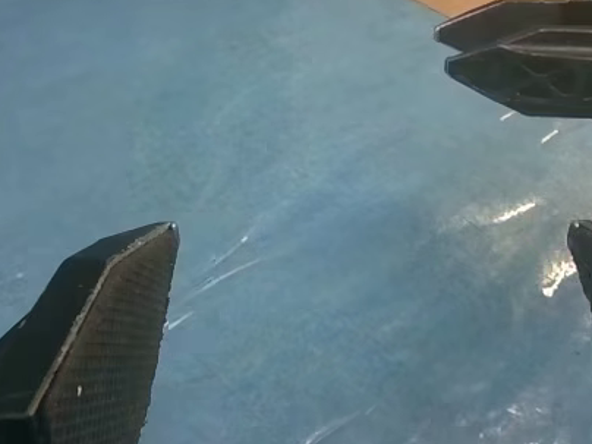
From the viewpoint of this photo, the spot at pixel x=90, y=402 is 2.8 inches away.
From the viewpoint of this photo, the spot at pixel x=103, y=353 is 3.0 inches away.
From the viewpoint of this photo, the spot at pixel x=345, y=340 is 7.9 inches away.
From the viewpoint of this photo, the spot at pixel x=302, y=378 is 7.4 inches away.
